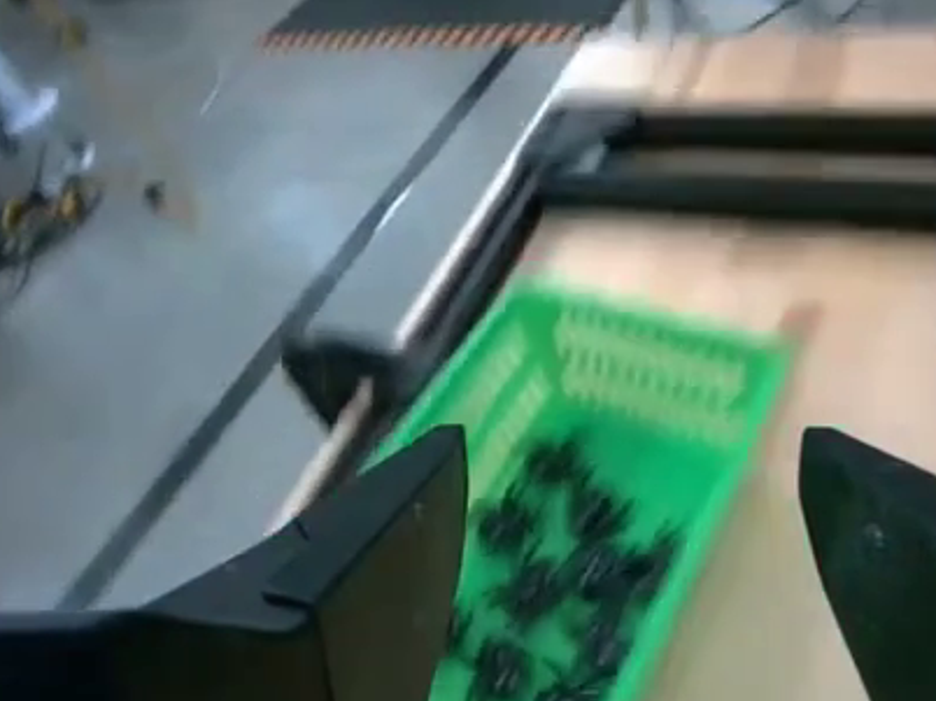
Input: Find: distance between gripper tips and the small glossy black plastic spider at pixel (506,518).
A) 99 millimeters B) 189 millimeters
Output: B)
